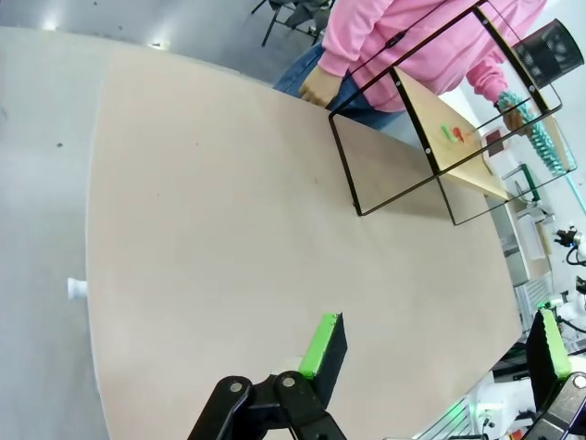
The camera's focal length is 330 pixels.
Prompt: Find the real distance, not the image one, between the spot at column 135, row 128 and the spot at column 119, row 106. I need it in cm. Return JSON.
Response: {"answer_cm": 4.0}

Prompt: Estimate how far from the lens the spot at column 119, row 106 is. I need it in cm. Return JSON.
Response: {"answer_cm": 38.7}

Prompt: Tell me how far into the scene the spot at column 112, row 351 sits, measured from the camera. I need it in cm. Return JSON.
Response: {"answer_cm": 26.3}

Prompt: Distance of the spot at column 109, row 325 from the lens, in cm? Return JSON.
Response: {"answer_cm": 27.4}

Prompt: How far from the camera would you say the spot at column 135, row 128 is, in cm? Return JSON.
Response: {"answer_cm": 39.5}

